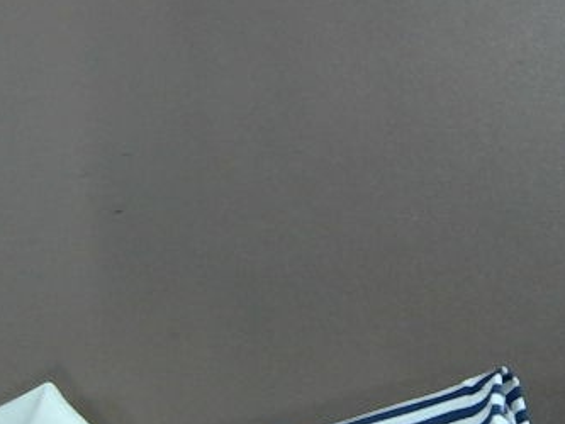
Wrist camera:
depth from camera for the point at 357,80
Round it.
0.27 meters
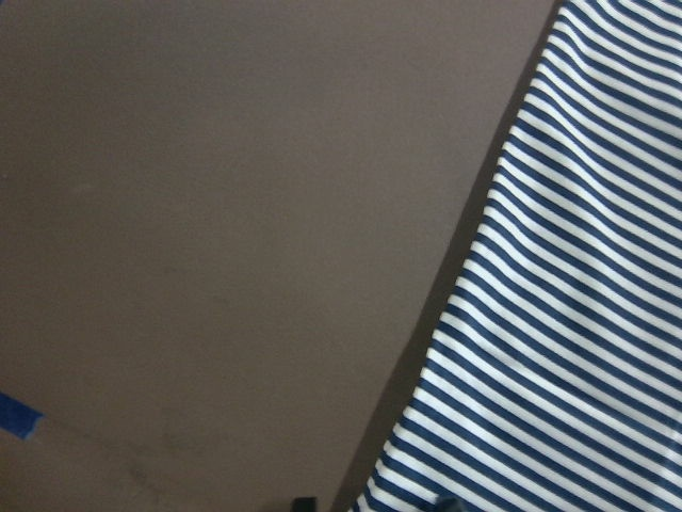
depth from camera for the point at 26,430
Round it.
0.17 meters
